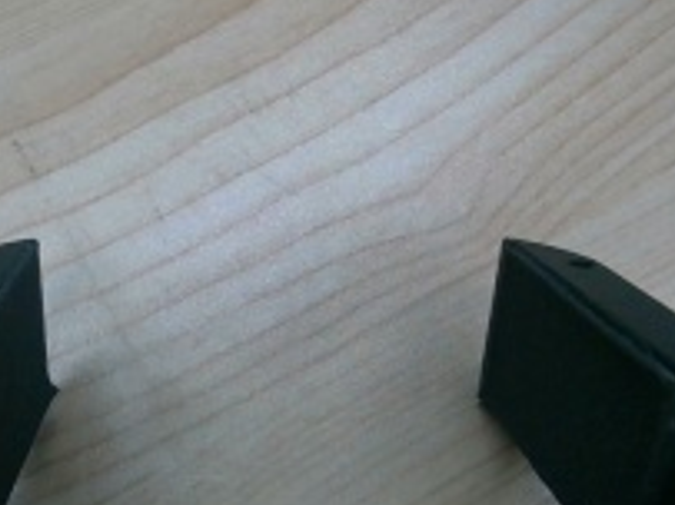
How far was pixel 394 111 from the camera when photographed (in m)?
0.139

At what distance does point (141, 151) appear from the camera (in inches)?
5.06

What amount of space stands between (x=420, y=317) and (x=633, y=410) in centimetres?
4.6

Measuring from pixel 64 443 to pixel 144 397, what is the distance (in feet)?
0.045

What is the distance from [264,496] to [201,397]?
18mm

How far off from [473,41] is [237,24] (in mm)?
47

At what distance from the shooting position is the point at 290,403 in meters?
0.109

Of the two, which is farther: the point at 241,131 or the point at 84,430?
the point at 241,131

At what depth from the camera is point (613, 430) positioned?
0.078 meters

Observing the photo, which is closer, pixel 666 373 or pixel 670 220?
pixel 666 373

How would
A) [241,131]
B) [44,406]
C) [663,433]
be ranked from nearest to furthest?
[663,433] < [44,406] < [241,131]

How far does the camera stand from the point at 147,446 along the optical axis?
0.336 feet

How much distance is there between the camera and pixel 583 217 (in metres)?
0.132

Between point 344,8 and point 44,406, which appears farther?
point 344,8

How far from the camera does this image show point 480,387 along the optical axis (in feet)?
0.373

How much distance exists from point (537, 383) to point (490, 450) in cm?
2.3

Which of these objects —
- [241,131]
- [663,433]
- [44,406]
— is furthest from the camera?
[241,131]

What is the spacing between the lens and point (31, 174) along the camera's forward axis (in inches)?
4.85

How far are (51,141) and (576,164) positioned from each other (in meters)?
0.095

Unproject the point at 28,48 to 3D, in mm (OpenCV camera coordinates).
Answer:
(-62, -41, 138)

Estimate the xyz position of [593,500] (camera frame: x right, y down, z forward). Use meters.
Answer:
(0.027, 0.027, 0.081)

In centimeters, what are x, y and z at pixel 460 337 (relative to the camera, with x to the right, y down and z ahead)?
(1.9, 1.3, 11.8)

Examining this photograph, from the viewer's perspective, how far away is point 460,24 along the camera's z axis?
15.2 centimetres
